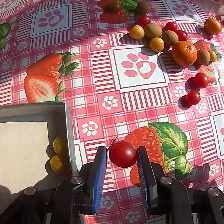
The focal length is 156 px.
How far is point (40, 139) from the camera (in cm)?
17.6
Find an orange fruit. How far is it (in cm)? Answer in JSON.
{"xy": [212, 26], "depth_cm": 22.4}
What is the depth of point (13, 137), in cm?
17.1
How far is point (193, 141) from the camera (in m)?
0.20
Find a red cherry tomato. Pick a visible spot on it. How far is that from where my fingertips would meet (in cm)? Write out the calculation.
Where the fingertips would meet: pixel (121, 151), depth ≈ 13.1 cm
Red cherry tomato: pixel (123, 154), depth ≈ 11.2 cm
Ahead = object depth − fingertip depth = 11.2 − 13.1 = -1.9 cm
Right of the fingertips ≈ 0.1 cm
Down from the fingertips ≈ -0.2 cm
Total distance = √(ahead² + right² + down²) = √((-1.9)² + 0.1² + (-0.2)²) = 1.9 cm
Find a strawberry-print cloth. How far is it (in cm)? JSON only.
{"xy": [138, 67], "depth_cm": 21.3}
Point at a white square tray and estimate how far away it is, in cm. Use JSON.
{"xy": [67, 115], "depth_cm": 16.1}
